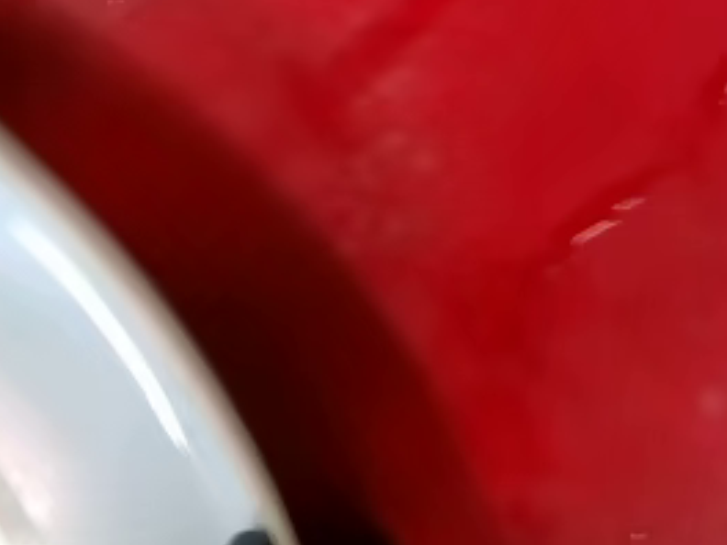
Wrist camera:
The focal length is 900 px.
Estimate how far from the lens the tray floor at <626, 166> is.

Close to 0.082 m.

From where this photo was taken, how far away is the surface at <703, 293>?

About 0.084 m from the camera.

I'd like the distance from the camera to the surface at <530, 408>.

Looks like 0.090 m.

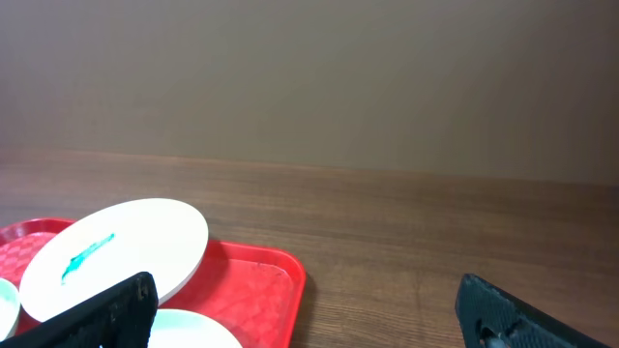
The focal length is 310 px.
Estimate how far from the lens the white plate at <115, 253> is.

Close to 0.370 m.

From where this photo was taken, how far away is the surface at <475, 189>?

About 0.539 m from the camera.

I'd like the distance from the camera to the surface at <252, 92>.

Looks like 0.583 m.

